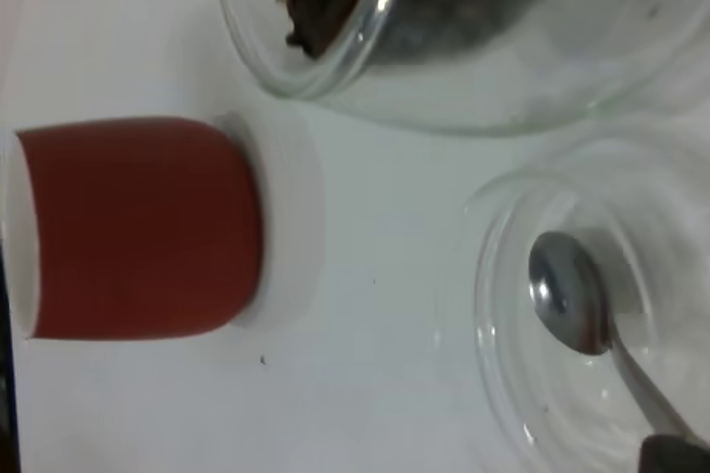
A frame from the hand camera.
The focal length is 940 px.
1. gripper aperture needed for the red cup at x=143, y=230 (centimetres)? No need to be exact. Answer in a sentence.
Side to side, the width of the red cup at x=143, y=230 is about 11 cm.
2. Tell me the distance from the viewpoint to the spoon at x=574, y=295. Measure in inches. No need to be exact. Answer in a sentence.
The camera is separated from the spoon at x=574, y=295 by 8 in.
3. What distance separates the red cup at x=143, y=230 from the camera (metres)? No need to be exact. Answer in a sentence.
The red cup at x=143, y=230 appears at a camera distance of 0.35 m.
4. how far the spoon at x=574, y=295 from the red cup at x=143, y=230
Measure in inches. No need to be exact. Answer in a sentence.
The straight-line distance between the spoon at x=574, y=295 and the red cup at x=143, y=230 is 8 in.
